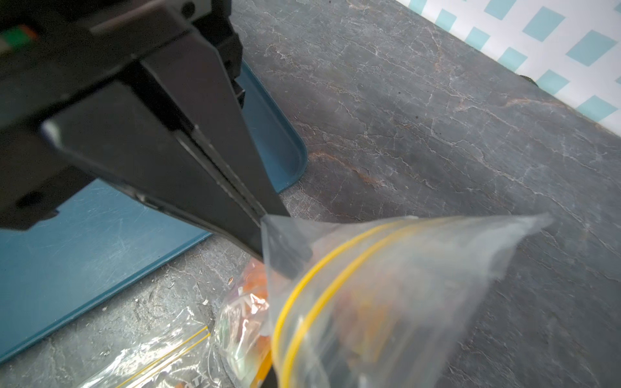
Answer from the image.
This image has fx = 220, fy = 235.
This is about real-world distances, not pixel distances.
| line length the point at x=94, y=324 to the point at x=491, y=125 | 0.454m |
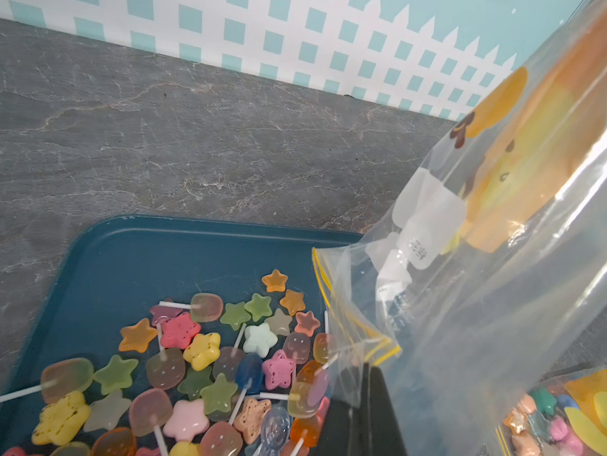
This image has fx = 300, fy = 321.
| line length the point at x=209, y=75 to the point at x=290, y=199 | 0.232m |
